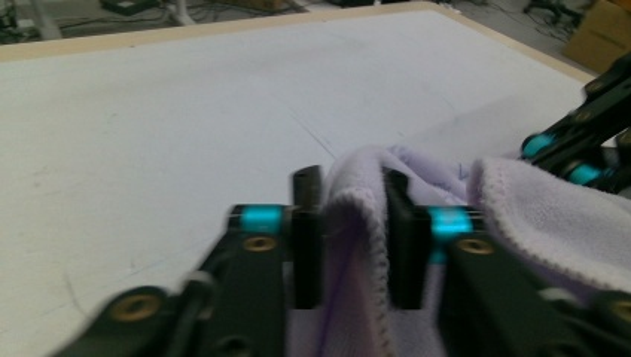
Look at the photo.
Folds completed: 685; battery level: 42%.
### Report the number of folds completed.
685 folds

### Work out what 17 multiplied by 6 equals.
17 multiplied by 6 equals 102.

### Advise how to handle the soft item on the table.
Pinch it gently and lift slowly.

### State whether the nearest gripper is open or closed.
Mostly closed, with fabric between its fingers.

### How far does the camera sit from pixel column 295, row 226? Give it in cm. Answer in JSON.
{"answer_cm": 7.6}

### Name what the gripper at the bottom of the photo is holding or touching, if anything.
A pale purple cloth.

